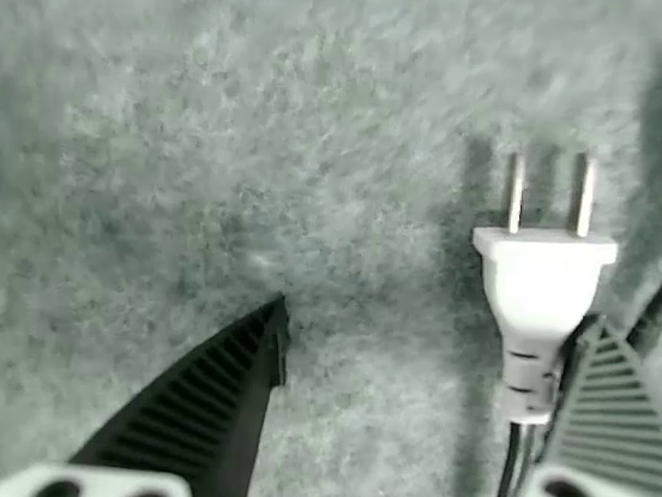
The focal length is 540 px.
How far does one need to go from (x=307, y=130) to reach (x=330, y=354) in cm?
4.7

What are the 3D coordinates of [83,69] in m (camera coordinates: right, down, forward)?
(-0.048, -0.035, 0.103)

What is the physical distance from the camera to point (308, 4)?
9.8cm

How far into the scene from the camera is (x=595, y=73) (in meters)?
0.100

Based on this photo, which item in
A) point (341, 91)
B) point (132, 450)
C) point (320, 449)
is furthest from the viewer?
point (320, 449)

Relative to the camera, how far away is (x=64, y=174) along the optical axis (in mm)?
108

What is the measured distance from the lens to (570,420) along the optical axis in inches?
3.36

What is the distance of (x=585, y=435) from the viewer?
8.3cm

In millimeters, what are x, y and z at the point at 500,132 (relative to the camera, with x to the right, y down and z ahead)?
(32, -22, 103)

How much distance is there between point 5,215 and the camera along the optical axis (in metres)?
0.111

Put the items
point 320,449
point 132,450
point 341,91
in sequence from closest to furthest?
point 132,450, point 341,91, point 320,449

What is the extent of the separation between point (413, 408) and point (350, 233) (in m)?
0.041

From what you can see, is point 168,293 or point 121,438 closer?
point 121,438

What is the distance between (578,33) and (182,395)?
3.75 inches

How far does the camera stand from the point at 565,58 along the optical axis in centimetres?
9.9

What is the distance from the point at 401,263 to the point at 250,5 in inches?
2.25

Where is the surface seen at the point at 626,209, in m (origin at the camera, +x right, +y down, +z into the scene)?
(0.057, -0.007, 0.106)

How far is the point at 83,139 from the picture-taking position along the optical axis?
106 millimetres

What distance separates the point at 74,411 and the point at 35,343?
1.8 centimetres

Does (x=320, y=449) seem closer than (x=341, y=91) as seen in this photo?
No

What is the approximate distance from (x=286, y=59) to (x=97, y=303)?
6.5 centimetres

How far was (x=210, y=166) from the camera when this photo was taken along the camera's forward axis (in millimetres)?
107

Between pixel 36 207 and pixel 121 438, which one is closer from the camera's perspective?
pixel 121 438
